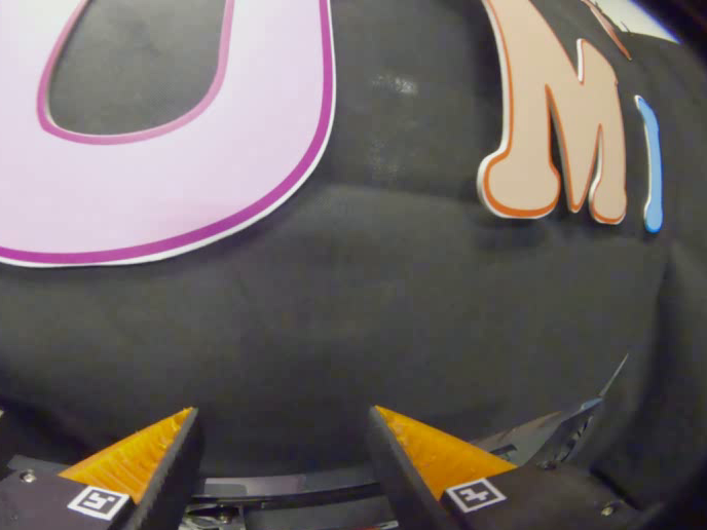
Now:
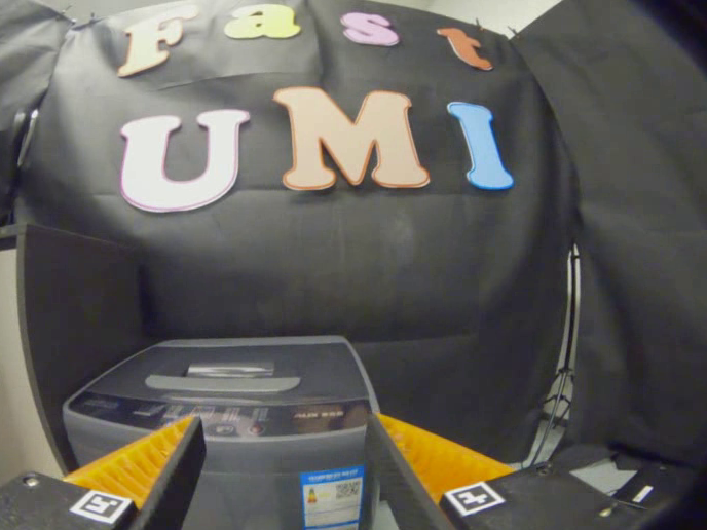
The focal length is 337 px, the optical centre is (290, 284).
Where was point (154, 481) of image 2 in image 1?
on the gripper
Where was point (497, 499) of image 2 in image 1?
on the gripper
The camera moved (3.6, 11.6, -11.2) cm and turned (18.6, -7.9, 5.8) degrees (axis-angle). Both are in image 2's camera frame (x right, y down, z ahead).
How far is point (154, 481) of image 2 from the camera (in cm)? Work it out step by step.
Same point in image 1: it moves with the camera, so can't triangulate
Depth by eye ≈ 8.6 cm
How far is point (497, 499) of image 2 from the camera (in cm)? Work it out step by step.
Same point in image 1: it moves with the camera, so can't triangulate
Depth by eye ≈ 5.8 cm
